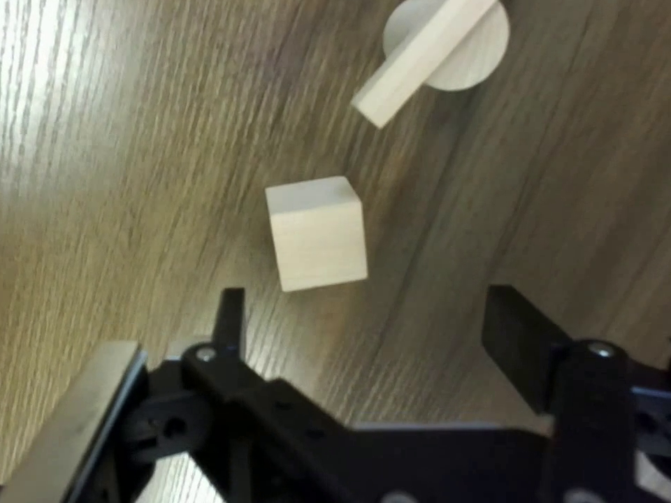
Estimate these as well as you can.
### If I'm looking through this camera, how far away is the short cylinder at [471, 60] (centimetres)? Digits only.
14.5

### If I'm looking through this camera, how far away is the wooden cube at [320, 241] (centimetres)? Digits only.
16.9

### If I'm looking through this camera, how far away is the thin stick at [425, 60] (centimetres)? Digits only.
13.7

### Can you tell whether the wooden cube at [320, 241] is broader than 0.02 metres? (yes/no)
Yes.

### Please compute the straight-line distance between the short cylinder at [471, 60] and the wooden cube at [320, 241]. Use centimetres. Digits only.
7.0

